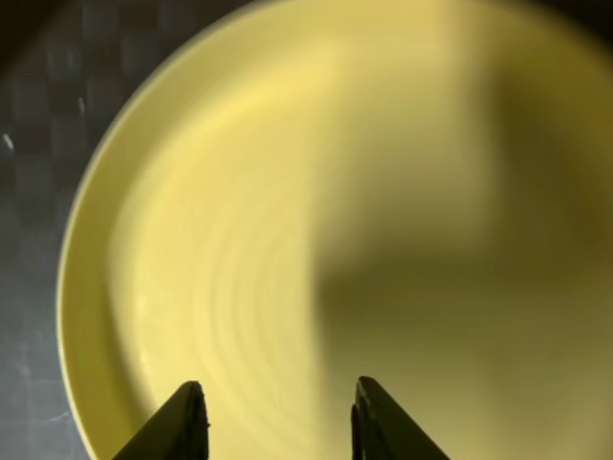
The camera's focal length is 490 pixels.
Q: what's the in-plane offset to the yellow plate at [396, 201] from the tool tip's line
No need to be exact.
A: In the wrist camera view, aligning the jaws with the yellow plate takes a move of 4cm to the right and 2cm up.
Q: Tell me whether the jaws would still fall short of the yellow plate once pushed 15cm along their axis. Yes or no?
A: No.
